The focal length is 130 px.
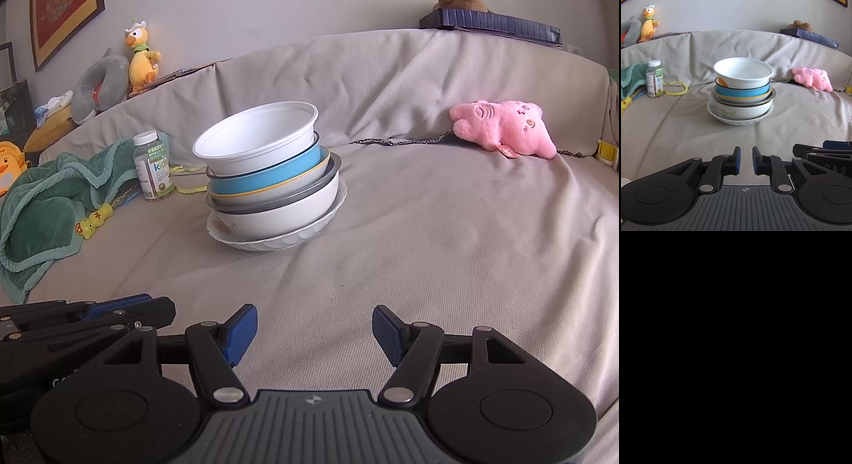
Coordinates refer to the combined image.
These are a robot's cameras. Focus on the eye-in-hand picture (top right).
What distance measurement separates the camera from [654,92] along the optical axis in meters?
0.507

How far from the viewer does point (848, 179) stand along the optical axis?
1.94 inches

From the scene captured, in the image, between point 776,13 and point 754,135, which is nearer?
point 754,135

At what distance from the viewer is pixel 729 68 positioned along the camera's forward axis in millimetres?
348

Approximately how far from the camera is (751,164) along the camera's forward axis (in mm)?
247

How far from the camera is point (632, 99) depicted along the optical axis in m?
0.479

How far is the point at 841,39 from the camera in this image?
0.757 metres

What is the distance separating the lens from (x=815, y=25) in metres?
0.732

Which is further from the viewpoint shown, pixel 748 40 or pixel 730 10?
pixel 730 10

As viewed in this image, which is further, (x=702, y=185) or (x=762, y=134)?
(x=762, y=134)

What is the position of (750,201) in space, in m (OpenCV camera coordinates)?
(0.005, 0.039, 0.051)

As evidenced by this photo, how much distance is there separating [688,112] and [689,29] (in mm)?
703

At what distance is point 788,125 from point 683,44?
65.4cm

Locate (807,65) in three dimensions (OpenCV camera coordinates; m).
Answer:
(0.414, -0.301, 0.668)

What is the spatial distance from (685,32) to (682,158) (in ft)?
2.222

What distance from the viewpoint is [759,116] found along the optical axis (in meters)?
0.332

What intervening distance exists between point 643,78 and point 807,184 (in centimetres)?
69.3
